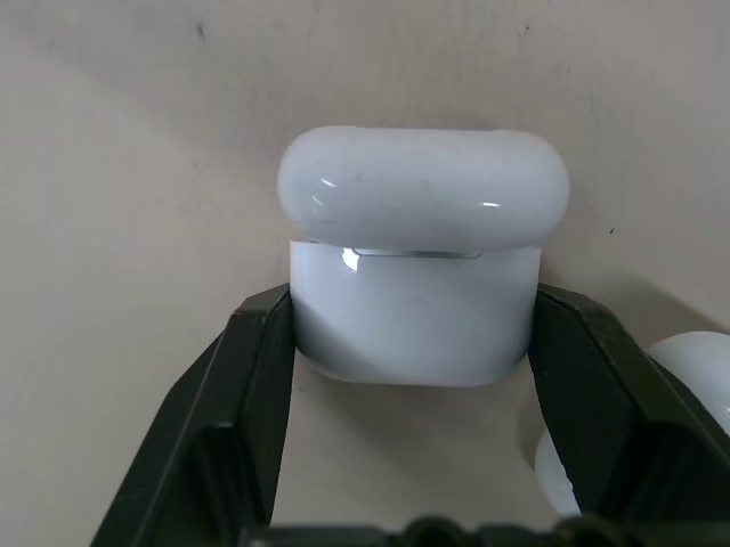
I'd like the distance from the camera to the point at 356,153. approximately 0.07m
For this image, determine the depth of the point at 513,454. approximately 0.09m
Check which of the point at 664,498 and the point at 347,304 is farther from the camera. the point at 347,304
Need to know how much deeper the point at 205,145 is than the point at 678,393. approximately 0.03m
